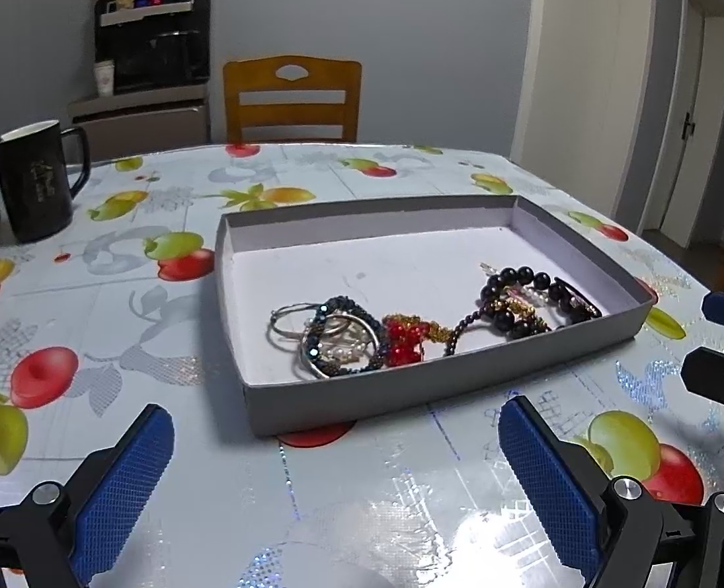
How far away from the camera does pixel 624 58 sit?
5.382ft

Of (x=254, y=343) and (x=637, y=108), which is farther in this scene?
(x=637, y=108)

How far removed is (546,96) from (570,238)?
168.2 cm

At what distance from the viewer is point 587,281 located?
12.47 inches

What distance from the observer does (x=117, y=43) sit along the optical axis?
93.7 cm

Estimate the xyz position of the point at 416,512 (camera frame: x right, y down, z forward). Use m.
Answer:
(0.025, 0.093, 0.156)

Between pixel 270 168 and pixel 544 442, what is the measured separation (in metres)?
0.51

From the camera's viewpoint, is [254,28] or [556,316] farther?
[254,28]

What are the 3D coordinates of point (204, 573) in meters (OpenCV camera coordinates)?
(-0.059, 0.108, 0.122)

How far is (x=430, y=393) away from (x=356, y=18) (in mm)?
1423

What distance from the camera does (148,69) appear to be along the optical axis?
1.02 metres

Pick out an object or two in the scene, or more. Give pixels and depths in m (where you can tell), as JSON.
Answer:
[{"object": "shallow grey cardboard tray", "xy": [424, 378], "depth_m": 0.190}, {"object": "black mug", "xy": [37, 180], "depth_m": 0.297}, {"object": "large black bead bracelet", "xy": [529, 298]}]

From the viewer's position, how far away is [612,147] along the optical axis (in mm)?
1919

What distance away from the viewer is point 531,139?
1.70 m

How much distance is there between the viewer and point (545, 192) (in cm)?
55.2

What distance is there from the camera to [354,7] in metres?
1.17

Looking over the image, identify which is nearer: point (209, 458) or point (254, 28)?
point (209, 458)

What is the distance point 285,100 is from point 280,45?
23.6 cm
